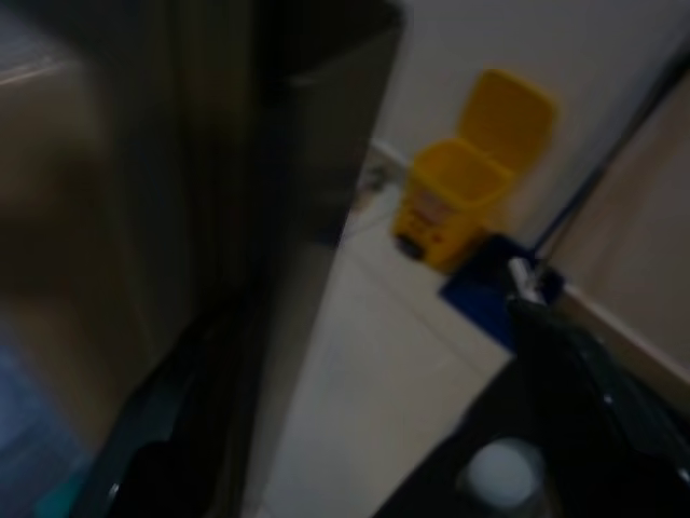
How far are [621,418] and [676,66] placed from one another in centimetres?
111.7

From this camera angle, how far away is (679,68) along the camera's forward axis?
2.872ft

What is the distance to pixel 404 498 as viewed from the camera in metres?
0.903

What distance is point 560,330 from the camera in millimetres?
87

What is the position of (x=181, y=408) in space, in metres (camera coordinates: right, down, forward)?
(-0.026, 0.024, 0.069)

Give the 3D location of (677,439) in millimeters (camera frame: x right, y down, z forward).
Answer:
(51, 28, 65)

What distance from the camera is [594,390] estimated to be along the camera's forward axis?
0.074 m

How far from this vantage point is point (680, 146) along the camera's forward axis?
912mm

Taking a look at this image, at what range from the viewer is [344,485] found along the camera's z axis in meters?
0.900

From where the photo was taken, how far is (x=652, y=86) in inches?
36.00

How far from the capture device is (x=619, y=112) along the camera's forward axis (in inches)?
38.00

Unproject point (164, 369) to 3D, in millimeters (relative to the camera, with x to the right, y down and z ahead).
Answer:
(-32, 19, 75)

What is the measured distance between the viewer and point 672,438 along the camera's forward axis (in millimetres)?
65
